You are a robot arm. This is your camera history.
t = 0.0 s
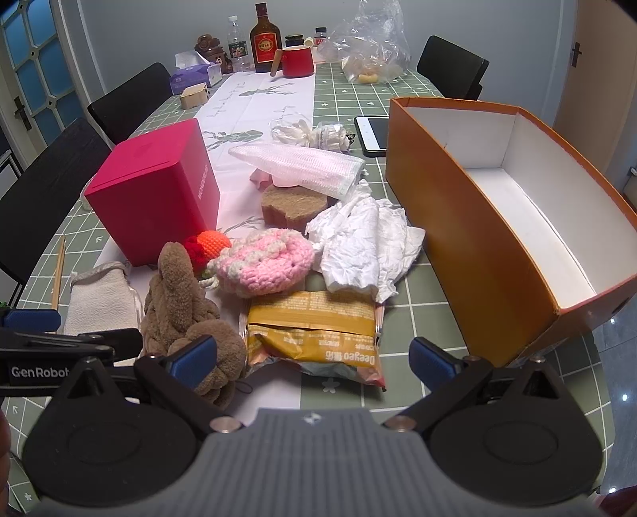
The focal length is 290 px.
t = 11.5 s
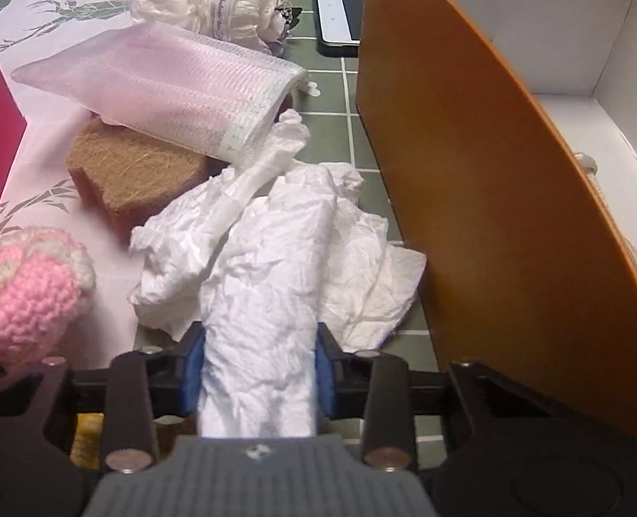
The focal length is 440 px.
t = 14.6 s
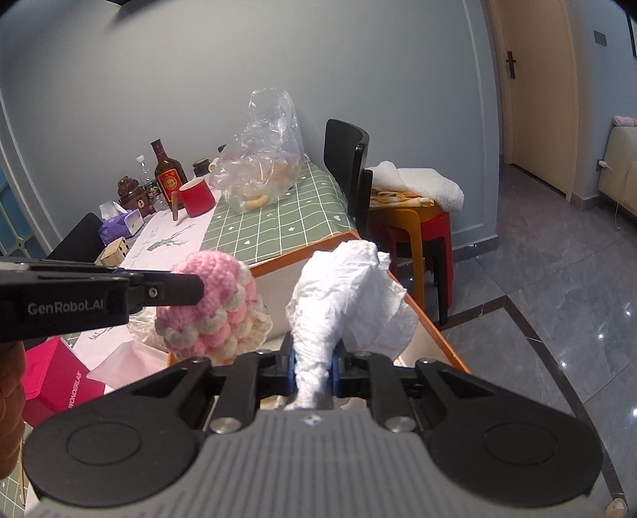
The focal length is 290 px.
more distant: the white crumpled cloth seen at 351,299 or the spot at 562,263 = the spot at 562,263
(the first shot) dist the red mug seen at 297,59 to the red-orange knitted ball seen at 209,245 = 70.8 cm
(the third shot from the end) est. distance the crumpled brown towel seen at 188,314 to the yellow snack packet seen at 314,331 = 9.3 cm
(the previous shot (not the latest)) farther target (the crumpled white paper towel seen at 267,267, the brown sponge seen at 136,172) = the brown sponge
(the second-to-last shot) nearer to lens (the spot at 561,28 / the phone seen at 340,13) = the spot at 561,28
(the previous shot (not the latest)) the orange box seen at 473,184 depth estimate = 14.1 cm
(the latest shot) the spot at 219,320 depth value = 18.1 cm
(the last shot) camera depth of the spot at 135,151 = 94.5 cm
